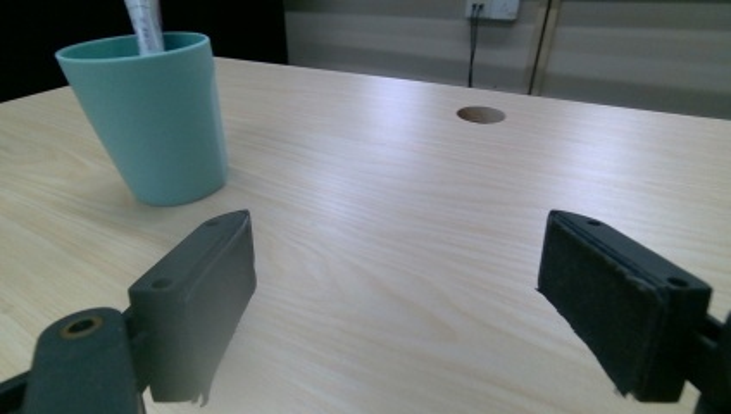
The spot at (374, 18) has a depth from the camera of 59 inches.
The direct distance between the spot at (97, 264) and the spot at (461, 75) works out to 56 inches.
Of the spot at (190, 347) and the spot at (97, 264), the more distant from the viewpoint is the spot at (97, 264).
For the spot at (461, 75) versus the spot at (647, 266), closer to the camera is the spot at (647, 266).
From the spot at (599, 314) to the spot at (374, 18) it is 64 inches.
From where the picture was taken, the spot at (599, 314) is about 3 inches away.
From where the picture was taken, the spot at (616, 337) is about 3 inches away.
The vector from the spot at (190, 347) to the spot at (616, 337) has a length of 3 inches.
